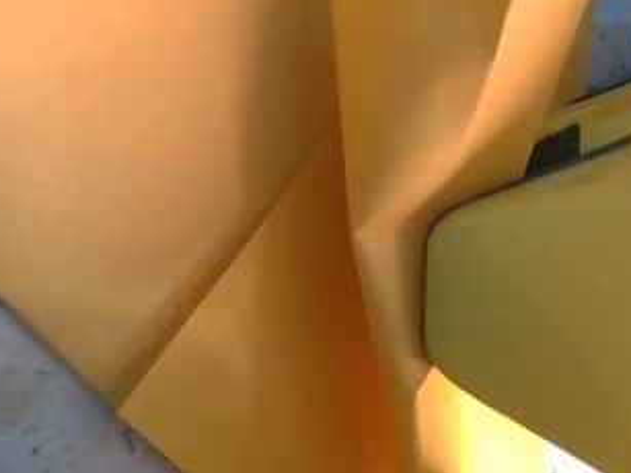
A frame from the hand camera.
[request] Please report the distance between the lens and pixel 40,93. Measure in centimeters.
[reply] 7.0 cm
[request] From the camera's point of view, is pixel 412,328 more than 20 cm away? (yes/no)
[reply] no
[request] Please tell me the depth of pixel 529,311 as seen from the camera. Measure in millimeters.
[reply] 65 mm
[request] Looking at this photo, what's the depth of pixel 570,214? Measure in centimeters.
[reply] 6.1 cm
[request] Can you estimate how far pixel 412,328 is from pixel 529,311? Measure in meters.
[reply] 0.014 m
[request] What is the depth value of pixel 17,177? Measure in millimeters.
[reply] 70 mm
